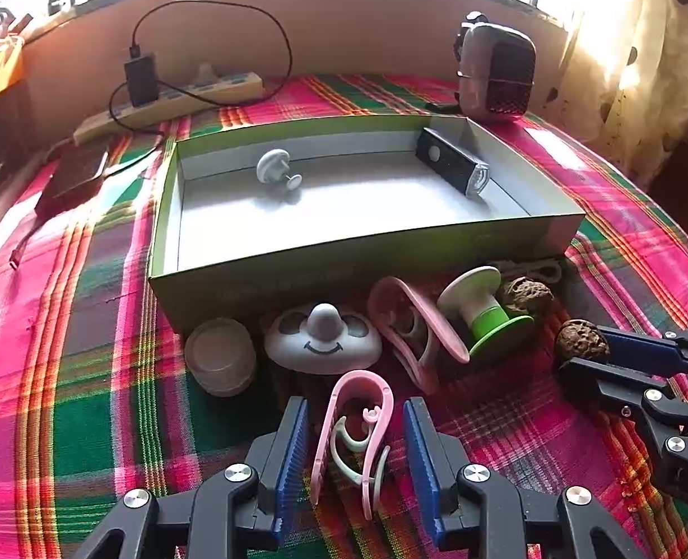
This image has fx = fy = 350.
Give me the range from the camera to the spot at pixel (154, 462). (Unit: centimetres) The distance between the lens and the spot at pixel (154, 462) is 10.5 centimetres.
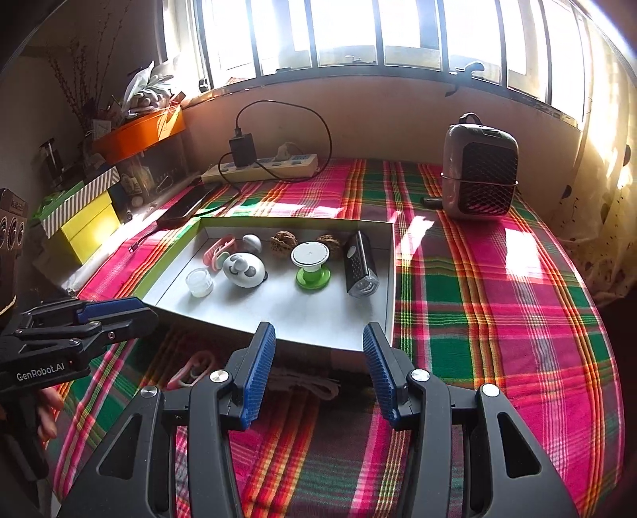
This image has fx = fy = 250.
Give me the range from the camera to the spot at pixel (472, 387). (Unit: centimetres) The distance between the lens and the spot at pixel (472, 387) is 13.9 centimetres.
